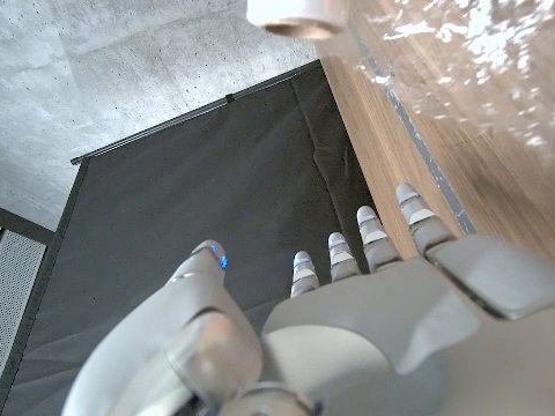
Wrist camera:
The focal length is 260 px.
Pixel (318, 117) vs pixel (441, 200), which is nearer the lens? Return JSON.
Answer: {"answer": "pixel (441, 200)"}
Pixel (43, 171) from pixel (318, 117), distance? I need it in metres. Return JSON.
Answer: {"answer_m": 1.166}
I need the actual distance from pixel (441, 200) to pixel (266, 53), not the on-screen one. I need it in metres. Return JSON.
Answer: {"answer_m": 0.853}
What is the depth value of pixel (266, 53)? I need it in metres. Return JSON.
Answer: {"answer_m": 0.923}
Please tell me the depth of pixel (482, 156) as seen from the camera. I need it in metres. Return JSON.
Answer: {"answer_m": 0.179}
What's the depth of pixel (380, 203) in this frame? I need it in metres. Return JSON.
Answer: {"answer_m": 0.484}
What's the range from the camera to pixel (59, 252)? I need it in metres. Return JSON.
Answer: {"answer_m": 0.780}
